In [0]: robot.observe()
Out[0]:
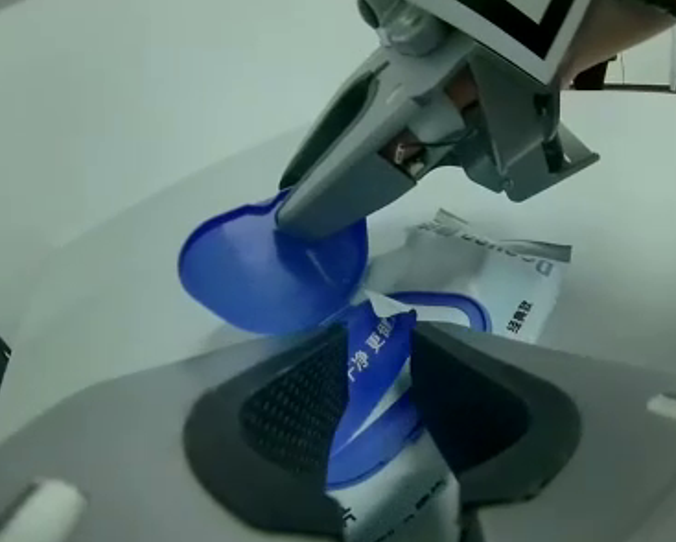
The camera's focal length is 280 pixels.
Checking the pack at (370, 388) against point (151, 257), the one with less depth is the pack at (370, 388).
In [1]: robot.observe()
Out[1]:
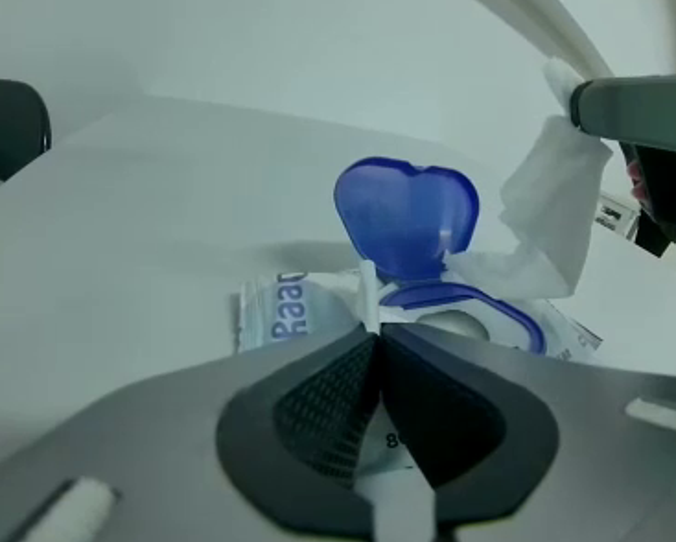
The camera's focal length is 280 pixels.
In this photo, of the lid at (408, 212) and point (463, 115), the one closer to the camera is the lid at (408, 212).
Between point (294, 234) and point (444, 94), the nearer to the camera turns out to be point (294, 234).
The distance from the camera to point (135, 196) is 21.2cm.
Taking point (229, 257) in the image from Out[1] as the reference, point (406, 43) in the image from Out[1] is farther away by 43.9cm.
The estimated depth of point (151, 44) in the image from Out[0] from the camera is 46.9cm.
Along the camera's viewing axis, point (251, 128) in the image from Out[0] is 72.2cm out.
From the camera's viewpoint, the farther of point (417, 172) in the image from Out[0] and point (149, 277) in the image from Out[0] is point (149, 277) in the image from Out[0].
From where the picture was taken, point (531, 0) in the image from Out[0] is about 4.8cm away.
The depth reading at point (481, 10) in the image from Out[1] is 59.6cm.
